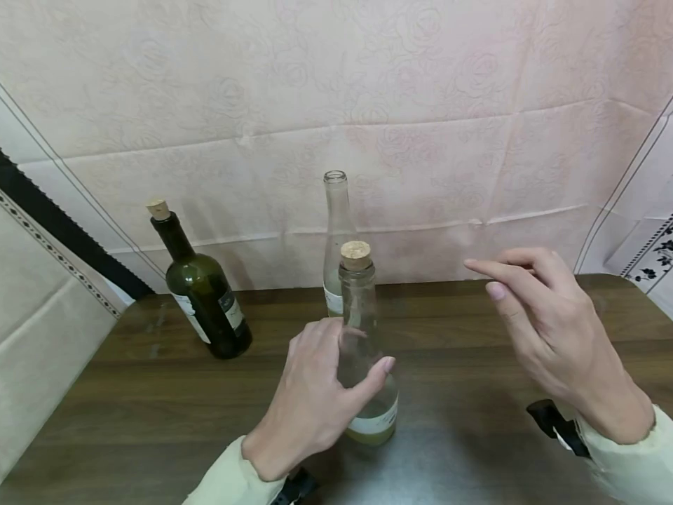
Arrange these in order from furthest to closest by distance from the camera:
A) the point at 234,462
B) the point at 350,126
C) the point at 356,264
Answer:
the point at 350,126 > the point at 234,462 > the point at 356,264

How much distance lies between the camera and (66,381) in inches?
21.47

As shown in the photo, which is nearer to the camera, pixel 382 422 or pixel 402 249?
pixel 382 422

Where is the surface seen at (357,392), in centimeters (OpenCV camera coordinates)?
(1.9, 13.9, 29.8)

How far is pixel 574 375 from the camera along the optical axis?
0.238 m

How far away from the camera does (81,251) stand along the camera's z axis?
587 mm

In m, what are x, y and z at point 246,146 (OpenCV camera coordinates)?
(-0.121, -0.157, 0.450)

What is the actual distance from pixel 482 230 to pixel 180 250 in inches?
18.48

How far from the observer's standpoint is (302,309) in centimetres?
65.1

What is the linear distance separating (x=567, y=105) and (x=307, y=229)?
0.419 m

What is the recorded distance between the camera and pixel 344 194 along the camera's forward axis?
1.357ft

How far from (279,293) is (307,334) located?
0.341 meters

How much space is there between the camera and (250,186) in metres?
0.500

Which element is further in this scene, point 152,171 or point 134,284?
point 134,284

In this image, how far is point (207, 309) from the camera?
0.491 meters

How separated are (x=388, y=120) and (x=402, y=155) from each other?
5.6cm

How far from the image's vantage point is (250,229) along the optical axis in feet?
1.843

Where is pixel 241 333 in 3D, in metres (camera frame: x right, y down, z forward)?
(-0.157, 0.149, 0.553)

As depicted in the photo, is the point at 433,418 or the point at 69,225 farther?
the point at 69,225

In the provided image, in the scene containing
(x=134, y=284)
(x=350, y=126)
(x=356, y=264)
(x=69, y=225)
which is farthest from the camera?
(x=134, y=284)

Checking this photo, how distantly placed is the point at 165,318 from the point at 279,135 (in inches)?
18.16

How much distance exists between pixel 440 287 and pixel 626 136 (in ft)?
1.245

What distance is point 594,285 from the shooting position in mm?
624
